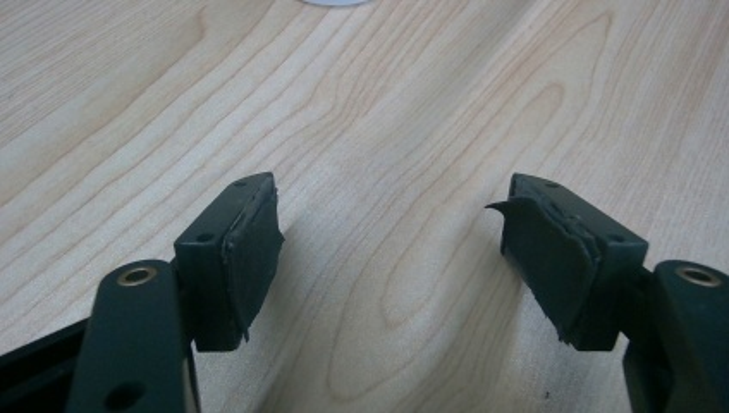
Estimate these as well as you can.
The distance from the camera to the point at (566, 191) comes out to 8 cm.
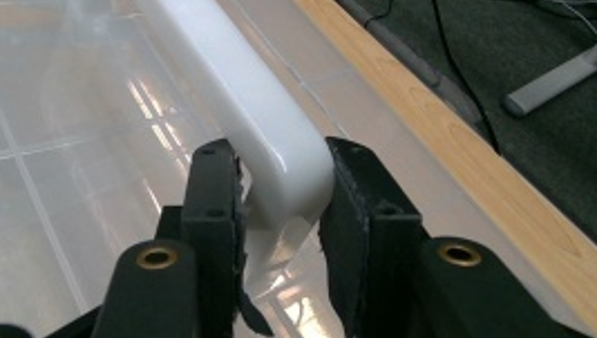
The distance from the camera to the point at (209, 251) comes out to 7 cm.
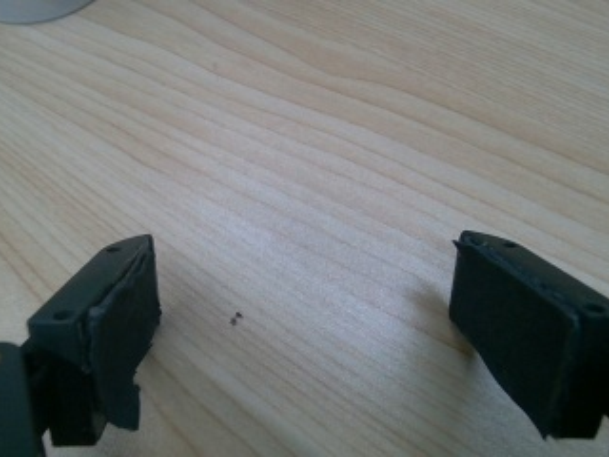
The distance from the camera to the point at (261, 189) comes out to 12 cm.
